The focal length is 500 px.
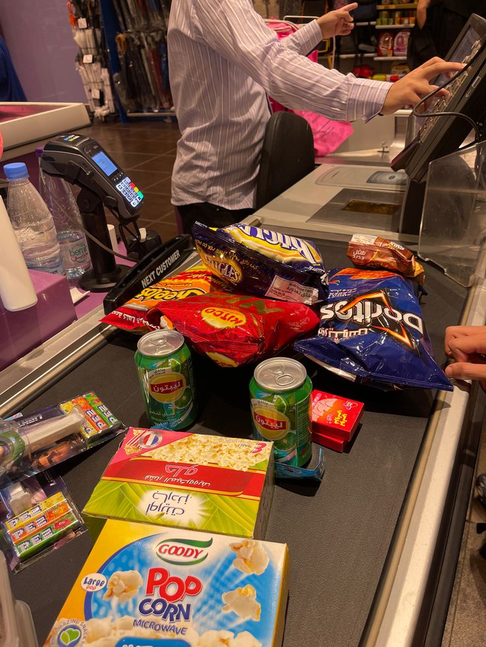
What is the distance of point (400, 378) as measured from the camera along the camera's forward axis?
84 centimetres

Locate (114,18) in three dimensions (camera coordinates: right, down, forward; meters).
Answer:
(-1.73, -4.11, 6.79)

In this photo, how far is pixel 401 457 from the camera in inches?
31.3

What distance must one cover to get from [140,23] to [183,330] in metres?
7.14

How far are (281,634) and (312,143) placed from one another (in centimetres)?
203

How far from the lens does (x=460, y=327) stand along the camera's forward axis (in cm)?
100

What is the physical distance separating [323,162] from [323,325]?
67.9 inches

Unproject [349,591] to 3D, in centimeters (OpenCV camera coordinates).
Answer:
(13, 33, 61)

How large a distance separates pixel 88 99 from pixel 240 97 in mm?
6482

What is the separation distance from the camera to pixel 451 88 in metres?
1.36

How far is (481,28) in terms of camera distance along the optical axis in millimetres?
1378

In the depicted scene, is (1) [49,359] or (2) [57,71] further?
(2) [57,71]

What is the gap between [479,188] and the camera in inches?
51.0

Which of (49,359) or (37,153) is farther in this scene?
(37,153)

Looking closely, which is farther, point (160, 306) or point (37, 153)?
point (37, 153)

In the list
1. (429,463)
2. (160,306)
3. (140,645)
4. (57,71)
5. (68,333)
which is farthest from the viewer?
(57,71)

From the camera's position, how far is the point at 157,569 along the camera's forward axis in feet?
1.82

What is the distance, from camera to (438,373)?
84 cm

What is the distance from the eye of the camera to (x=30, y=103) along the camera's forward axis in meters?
2.18

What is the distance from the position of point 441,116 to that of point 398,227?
37 cm

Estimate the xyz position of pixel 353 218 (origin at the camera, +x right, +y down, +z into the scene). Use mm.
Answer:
(369, -350, 1680)

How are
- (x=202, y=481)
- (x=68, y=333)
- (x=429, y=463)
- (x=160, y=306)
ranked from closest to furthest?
(x=202, y=481)
(x=429, y=463)
(x=160, y=306)
(x=68, y=333)

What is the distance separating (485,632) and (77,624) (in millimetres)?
1383
